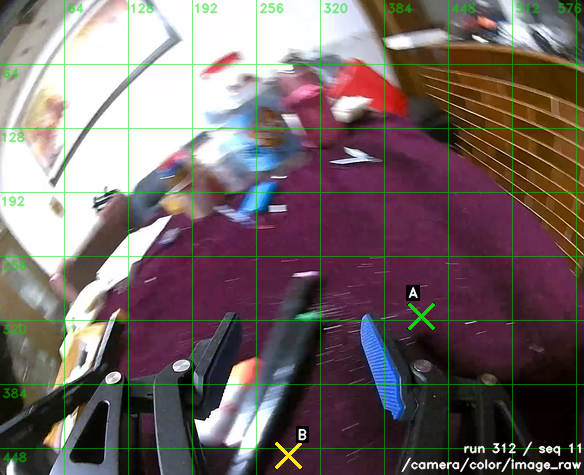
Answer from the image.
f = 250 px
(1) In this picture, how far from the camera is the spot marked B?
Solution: 107 millimetres
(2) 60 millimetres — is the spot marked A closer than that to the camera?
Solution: No
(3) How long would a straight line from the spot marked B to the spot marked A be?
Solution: 125 millimetres
